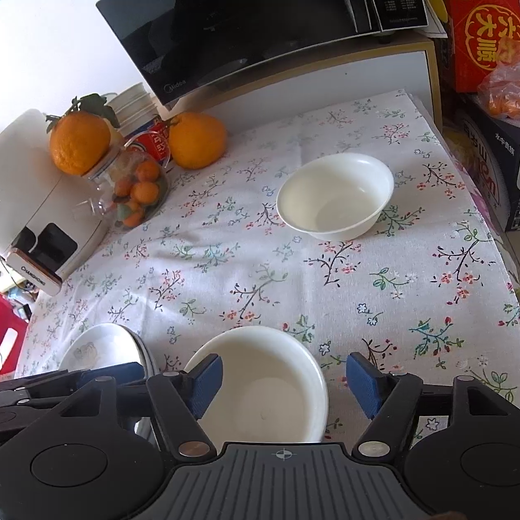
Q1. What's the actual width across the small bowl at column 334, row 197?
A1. About 101 millimetres across.

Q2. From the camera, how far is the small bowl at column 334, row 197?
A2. Roughly 324 millimetres.

